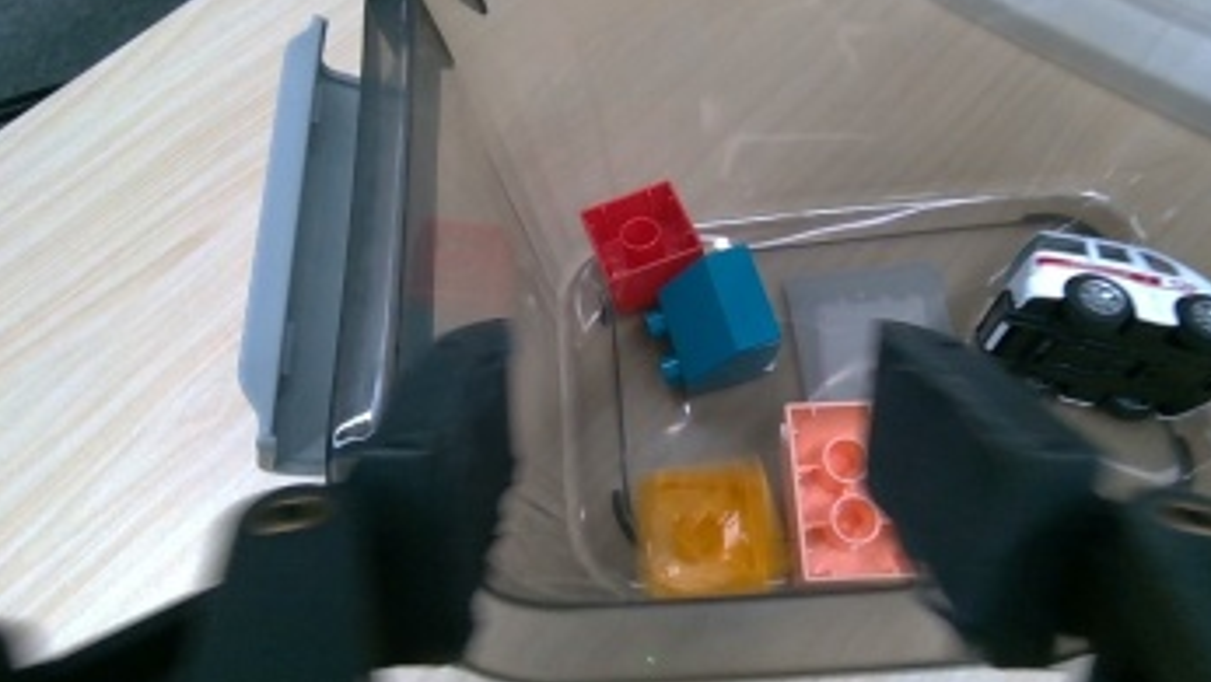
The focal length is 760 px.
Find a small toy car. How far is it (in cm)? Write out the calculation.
Position in the image: (1125, 334)
Edges: (1087, 401), (1159, 257)
Size in pixels = √((1159 − 1087)² + (401 − 257)²) = 161 px
Actual size ≈ 4.5 cm
Distance = focal length × actual size ÷ size in pixels = 760 × 4.5 ÷ 161 = 21.2 cm
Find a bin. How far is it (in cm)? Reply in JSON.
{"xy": [876, 124], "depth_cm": 28.3}
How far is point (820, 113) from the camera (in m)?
0.287
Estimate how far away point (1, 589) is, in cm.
24.1
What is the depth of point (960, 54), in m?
0.293
